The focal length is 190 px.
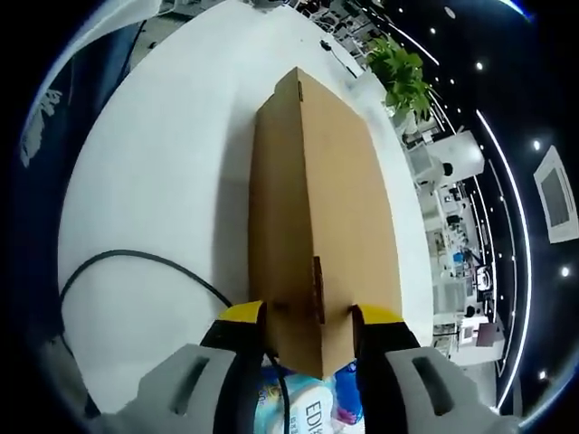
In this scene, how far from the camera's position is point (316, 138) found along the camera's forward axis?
0.469 ft

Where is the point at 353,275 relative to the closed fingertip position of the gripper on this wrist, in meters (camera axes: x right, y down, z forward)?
(0.025, -0.016, 0.000)

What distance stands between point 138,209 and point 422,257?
0.886 meters

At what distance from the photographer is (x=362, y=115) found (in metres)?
0.599

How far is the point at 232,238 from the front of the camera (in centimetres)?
17.3

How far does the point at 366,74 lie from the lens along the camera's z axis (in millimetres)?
554

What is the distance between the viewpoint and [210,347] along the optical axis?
5.9cm

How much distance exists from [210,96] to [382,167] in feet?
1.720

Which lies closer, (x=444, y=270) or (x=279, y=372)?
(x=279, y=372)

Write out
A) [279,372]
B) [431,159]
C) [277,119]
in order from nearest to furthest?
[279,372] → [277,119] → [431,159]

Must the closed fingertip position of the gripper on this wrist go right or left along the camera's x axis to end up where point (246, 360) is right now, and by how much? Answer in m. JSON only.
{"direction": "left", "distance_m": 0.033}

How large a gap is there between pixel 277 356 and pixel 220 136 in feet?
0.729

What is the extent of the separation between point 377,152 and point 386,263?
0.514 metres

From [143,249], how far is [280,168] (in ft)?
0.431

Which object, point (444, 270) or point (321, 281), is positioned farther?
point (444, 270)

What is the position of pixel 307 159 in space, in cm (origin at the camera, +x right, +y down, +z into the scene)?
(0.3, -4.2, 12.7)

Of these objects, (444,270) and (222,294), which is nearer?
(222,294)

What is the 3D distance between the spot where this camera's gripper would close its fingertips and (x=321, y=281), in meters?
0.031

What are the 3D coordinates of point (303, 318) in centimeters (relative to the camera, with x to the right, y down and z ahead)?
(0.1, 5.8, 10.2)

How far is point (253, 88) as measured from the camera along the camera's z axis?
0.244 meters

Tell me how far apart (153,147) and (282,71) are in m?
0.332

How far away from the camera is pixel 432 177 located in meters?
2.307

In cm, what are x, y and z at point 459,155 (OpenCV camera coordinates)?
(448.2, -186.1, 382.6)

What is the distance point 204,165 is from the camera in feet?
0.550

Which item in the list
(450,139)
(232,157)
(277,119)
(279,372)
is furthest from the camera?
(450,139)

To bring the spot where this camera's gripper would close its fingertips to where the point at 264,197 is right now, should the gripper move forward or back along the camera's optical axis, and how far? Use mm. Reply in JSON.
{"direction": "forward", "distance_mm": 32}

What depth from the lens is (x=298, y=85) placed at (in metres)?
0.156
